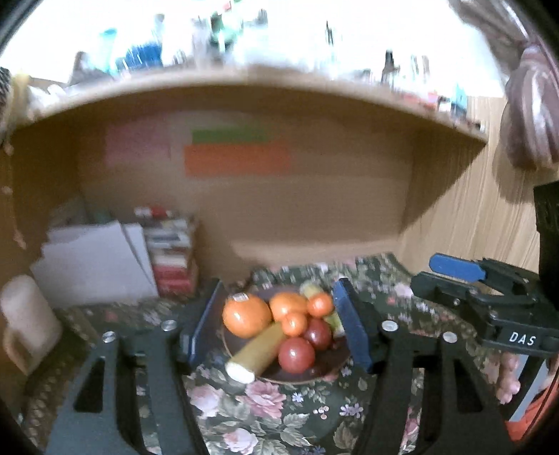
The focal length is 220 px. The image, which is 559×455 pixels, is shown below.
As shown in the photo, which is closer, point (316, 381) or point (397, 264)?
point (316, 381)

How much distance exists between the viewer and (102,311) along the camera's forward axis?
0.772ft

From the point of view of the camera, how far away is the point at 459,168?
1.052ft

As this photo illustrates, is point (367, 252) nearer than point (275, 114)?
No

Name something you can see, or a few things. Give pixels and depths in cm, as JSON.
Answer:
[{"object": "flower-patterned cloth", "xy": [266, 399], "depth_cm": 19.9}, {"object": "large stickered orange", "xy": [246, 315], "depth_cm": 27.0}, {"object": "dark brown plate", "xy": [316, 371], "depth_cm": 23.0}]

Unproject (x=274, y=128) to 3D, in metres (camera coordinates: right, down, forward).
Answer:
(-0.009, -0.184, 0.379)

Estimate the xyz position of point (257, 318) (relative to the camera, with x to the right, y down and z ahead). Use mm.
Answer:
(-29, 121, 272)

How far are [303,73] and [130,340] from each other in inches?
8.85

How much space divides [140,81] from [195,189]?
0.266 m

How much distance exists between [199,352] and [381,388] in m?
0.062

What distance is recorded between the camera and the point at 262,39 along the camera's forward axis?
0.158 metres

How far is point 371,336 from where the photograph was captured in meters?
0.064

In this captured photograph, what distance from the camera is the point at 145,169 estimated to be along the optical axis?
35.2cm

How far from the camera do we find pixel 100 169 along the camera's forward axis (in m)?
0.322

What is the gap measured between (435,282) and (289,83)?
0.664ft

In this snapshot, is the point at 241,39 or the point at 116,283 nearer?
the point at 241,39

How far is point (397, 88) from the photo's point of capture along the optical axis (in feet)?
0.606

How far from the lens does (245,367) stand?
7.62 inches
